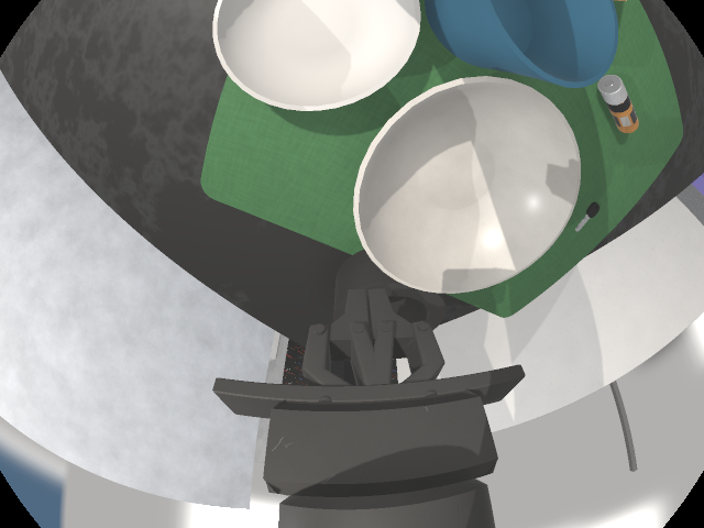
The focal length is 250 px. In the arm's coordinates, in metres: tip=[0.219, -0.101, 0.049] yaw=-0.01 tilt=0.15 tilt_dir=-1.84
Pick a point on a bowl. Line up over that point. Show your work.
Bowl: at (466, 185)
Where the gripper would land: (363, 234)
Error right in the image: about 0.084 m
Error up in the image: about 0.015 m
Image right, in the arm's axes = (cos(yaw), sin(yaw)) = (cos(-0.01), sin(-0.01)) = (1.000, -0.010)
Image up, in the arm's axes = (-sin(yaw), cos(yaw)) = (0.010, 1.000)
Move = error right * image right + error up * image up = 0.084 * (1.000, -0.010) + 0.015 * (0.010, 1.000) = (0.084, 0.014) m
New position = tip + move = (0.219, -0.101) + (0.084, 0.014) = (0.303, -0.087) m
Length of the move = sqrt(0.084^2 + 0.014^2) = 0.085 m
Lined up before the move (within 0.02 m)? 0.085 >= 0.02, so no
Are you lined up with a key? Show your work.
Key: at (590, 213)
Where the gripper would land: (363, 234)
Error right in the image: about 0.257 m
Error up in the image: about 0.008 m
Image right, in the arm's axes = (cos(yaw), sin(yaw)) = (cos(-0.01), sin(-0.01)) = (1.000, -0.010)
Image up, in the arm's axes = (-sin(yaw), cos(yaw)) = (0.010, 1.000)
Move = error right * image right + error up * image up = 0.257 * (1.000, -0.010) + 0.008 * (0.010, 1.000) = (0.257, 0.005) m
New position = tip + move = (0.219, -0.101) + (0.257, 0.005) = (0.476, -0.096) m
Length of the move = sqrt(0.257^2 + 0.005^2) = 0.257 m
Lined up (within 0.02 m)? 0.257 >= 0.02, so no
